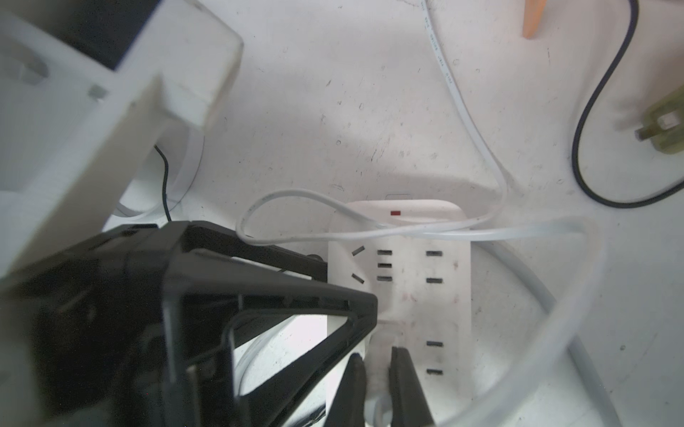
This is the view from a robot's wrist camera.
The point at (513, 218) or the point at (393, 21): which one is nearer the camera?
the point at (513, 218)
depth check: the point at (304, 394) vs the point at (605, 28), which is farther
the point at (605, 28)
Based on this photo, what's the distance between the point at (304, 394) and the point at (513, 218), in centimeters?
about 14.0 cm
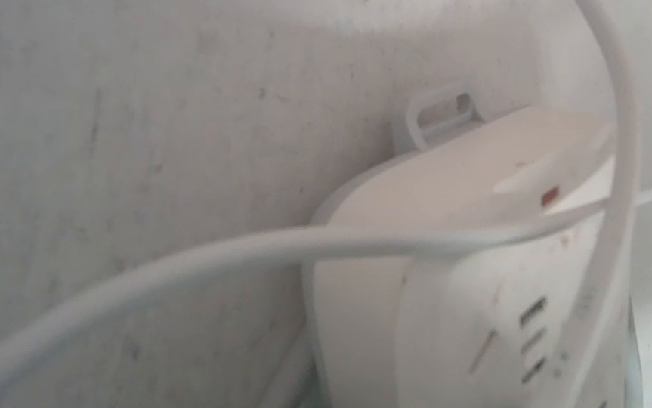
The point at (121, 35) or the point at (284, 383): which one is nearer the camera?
the point at (121, 35)
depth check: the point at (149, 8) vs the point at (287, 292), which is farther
the point at (287, 292)
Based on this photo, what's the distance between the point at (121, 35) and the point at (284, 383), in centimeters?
about 6.9 cm
